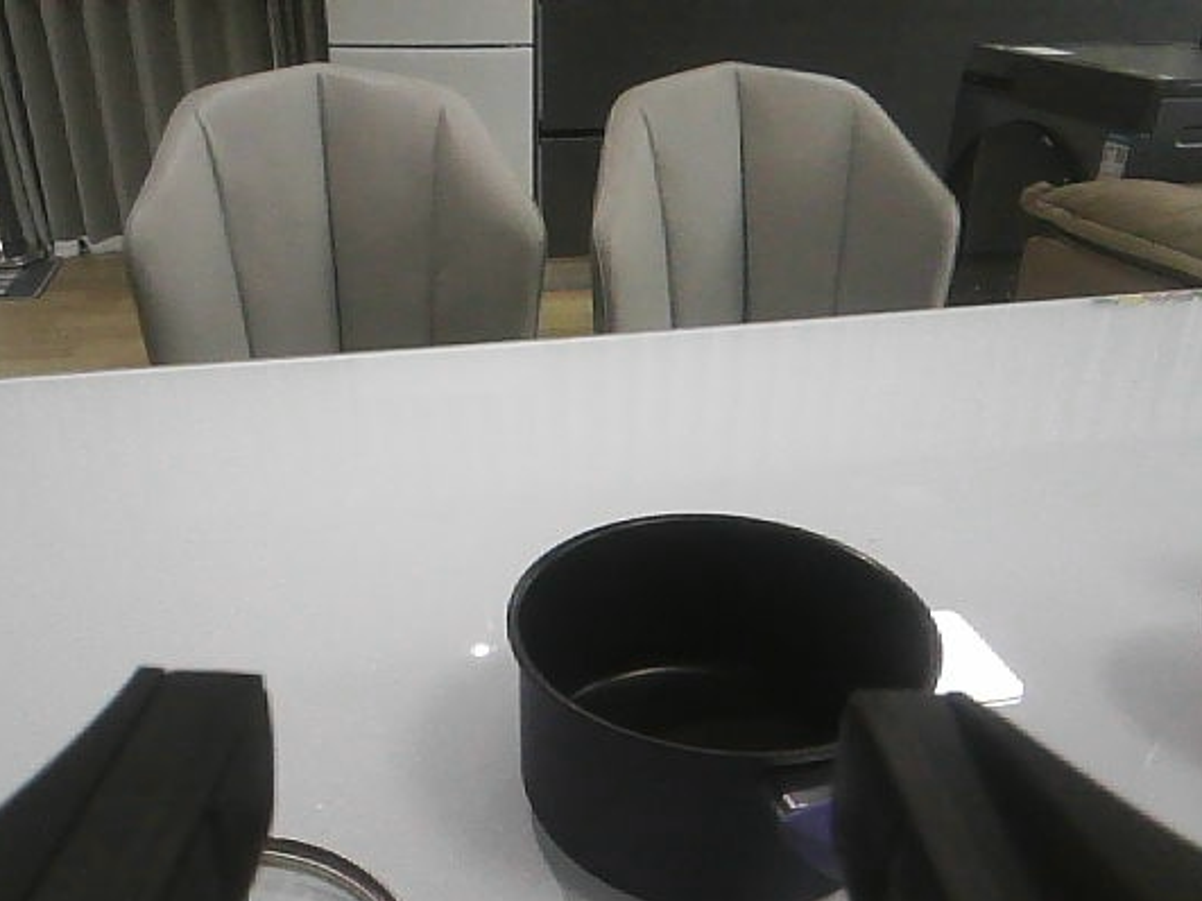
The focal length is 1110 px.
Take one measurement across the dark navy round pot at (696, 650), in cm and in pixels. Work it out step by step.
Actual span ≈ 17.6 cm
Edge pixels: (605, 882), (779, 523)
Apparent span = sqrt((779 - 605)^2 + (882 - 523)^2) = 399 px
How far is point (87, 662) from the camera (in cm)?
56.7
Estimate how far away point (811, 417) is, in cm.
84.1
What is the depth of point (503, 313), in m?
1.367
